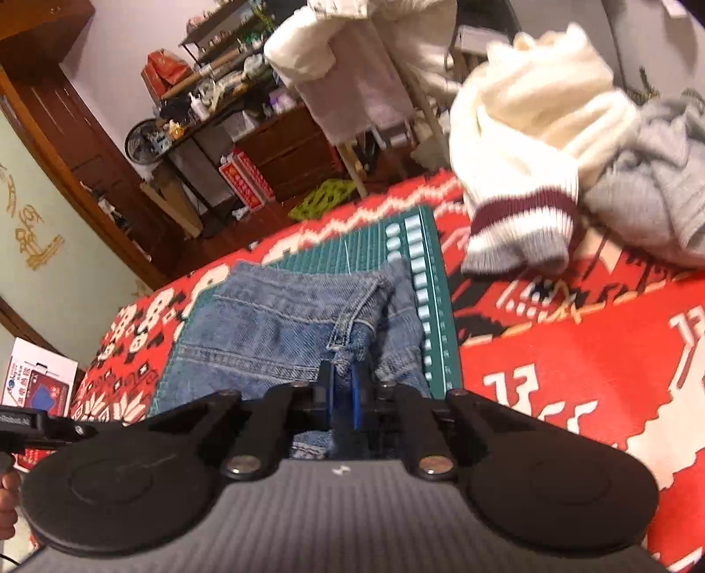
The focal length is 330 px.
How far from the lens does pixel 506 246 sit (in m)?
0.166

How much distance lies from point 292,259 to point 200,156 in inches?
91.00

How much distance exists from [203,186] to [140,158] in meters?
0.581

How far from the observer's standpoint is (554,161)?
14.4cm

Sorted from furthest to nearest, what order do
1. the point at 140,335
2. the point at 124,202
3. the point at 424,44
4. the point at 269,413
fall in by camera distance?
the point at 124,202
the point at 424,44
the point at 140,335
the point at 269,413

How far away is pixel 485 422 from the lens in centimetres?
6.8

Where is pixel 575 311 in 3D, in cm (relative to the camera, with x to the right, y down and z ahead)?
(12.7, 1.2, 14.4)

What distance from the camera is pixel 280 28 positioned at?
0.636 meters

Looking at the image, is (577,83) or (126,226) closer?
(577,83)

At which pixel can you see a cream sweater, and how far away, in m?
(525,146), 0.159 m

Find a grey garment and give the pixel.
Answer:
(657, 185)

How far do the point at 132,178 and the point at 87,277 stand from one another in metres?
1.268

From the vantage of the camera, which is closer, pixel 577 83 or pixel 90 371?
pixel 577 83

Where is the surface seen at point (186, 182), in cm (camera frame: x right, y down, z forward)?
(-107.6, -74.7, 202.6)

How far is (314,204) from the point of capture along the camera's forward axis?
4.988ft

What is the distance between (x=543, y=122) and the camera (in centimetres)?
15.5

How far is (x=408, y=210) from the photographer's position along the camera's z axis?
11.28 inches

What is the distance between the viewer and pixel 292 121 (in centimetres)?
155.6

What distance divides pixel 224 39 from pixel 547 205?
2073mm
